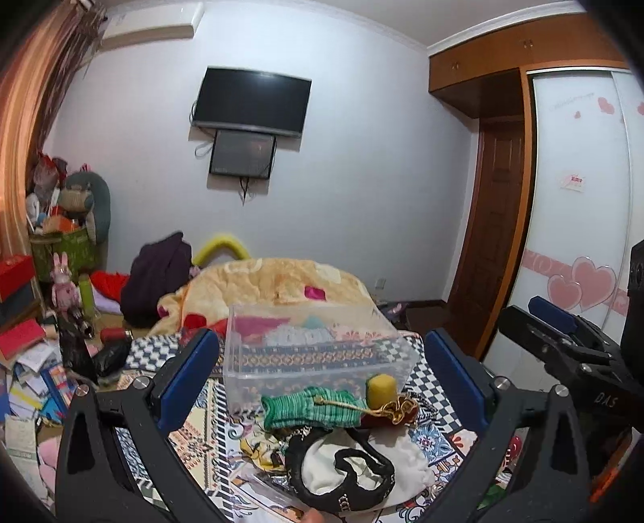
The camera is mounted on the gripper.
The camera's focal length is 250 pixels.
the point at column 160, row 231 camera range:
4.6 feet
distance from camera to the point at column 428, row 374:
1.2 feet
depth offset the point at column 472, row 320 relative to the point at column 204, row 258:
1.4 feet
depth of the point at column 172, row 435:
0.6 feet
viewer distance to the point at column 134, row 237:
4.4 feet
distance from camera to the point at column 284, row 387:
0.8 feet
